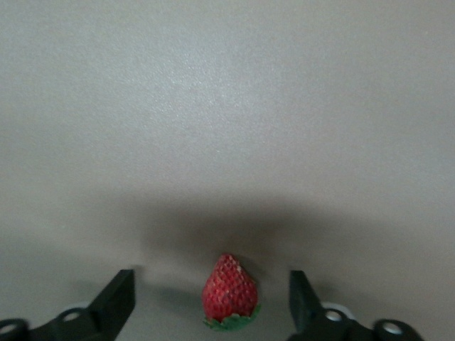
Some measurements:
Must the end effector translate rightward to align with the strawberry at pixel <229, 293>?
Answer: Yes.
